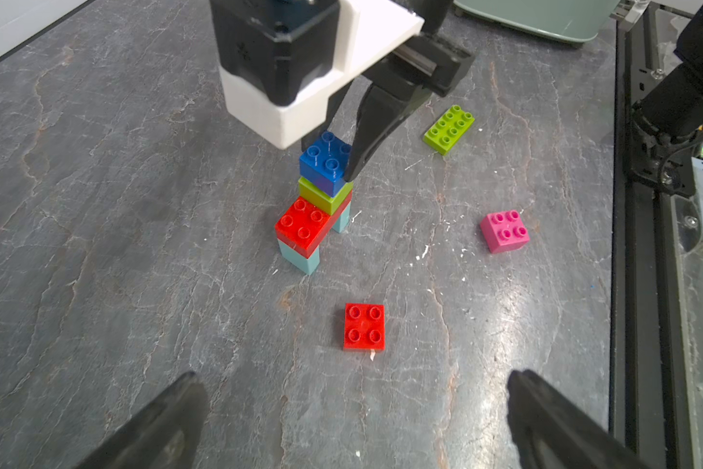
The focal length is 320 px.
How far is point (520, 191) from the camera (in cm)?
35.4
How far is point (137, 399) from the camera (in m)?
0.236
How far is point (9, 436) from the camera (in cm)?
22.0
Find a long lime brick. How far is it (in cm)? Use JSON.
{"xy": [456, 120], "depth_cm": 38.3}
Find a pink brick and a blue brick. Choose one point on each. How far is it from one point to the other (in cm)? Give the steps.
Pink brick: pixel (505, 232), depth ~ 30.4 cm
Blue brick: pixel (325, 160), depth ~ 22.6 cm
Offset in the image plane ~ 17.0 cm
Depth offset = 30.4 - 22.6 = 7.8 cm
Distance = sqrt(offset in the image plane**2 + depth offset**2) = sqrt(17.0**2 + 7.8**2) = 18.7 cm
